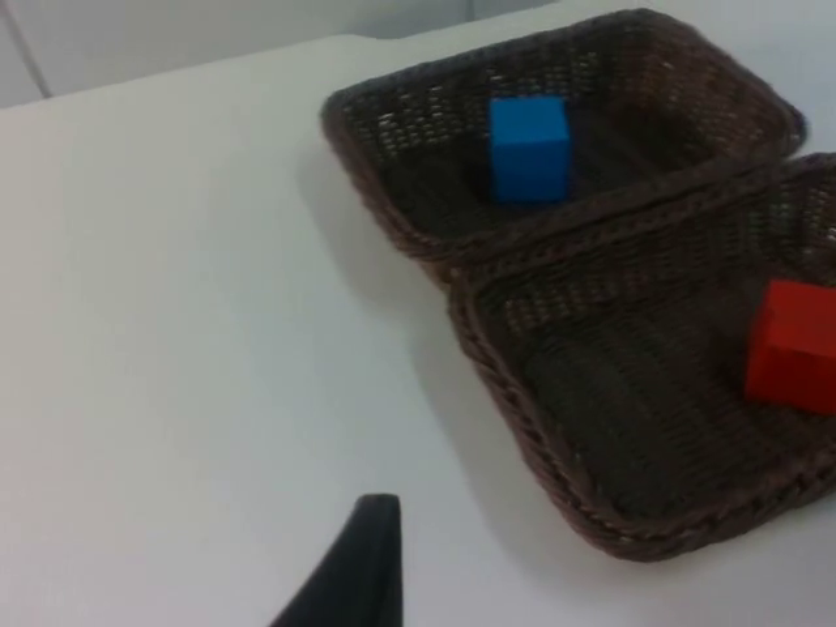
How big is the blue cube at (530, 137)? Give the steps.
Physical size: about 7.1 cm
Edges: (530, 97), (530, 201)
Size in the image = 201 - 97 = 104 px
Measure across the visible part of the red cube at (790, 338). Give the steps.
Physical size: about 6.7 cm
Edges: (790, 281), (790, 404)
Size in the image = 404 - 281 = 123 px
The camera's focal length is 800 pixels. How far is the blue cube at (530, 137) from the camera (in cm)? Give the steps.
Depth = focal length * physical size / size in the image = 800 * 7.1 / 104 = 54.6 cm
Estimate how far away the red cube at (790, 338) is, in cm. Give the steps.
Depth = focal length * physical size / size in the image = 800 * 6.7 / 123 = 43.6 cm
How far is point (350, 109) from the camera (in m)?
0.57
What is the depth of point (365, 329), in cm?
51.5
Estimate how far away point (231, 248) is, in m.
0.57
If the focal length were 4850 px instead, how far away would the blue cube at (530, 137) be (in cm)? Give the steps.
Depth = focal length * physical size / size in the image = 4850 * 7.1 / 104 = 331.1 cm
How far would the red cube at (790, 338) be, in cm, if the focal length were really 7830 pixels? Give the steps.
Depth = focal length * physical size / size in the image = 7830 * 6.7 / 123 = 426.5 cm
